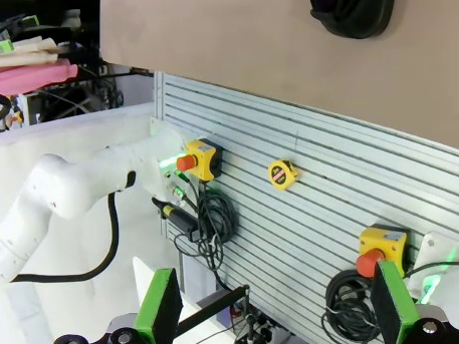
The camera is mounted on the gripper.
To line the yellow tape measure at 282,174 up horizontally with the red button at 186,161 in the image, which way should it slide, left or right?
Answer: left
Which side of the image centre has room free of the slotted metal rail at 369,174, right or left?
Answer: left
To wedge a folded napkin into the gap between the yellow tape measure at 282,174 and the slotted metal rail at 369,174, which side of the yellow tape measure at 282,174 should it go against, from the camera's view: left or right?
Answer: right
